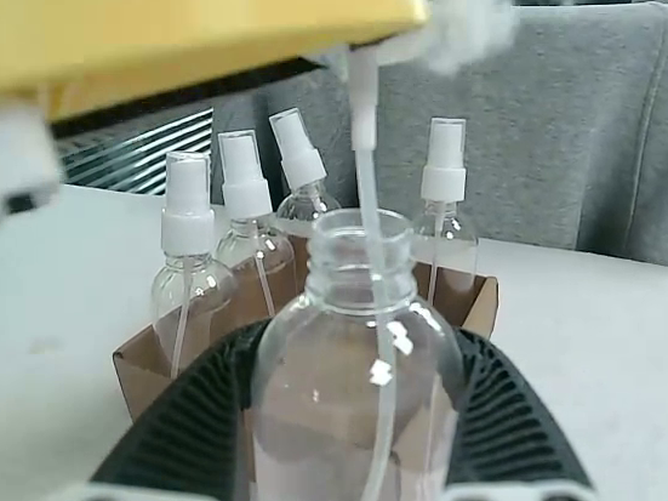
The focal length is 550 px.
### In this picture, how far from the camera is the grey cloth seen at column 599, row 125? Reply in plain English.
It's roughly 0.402 meters from the lens.

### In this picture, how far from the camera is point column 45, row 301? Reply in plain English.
It's roughly 0.445 meters from the lens.

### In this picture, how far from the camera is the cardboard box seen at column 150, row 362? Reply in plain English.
It's roughly 0.287 meters from the lens.

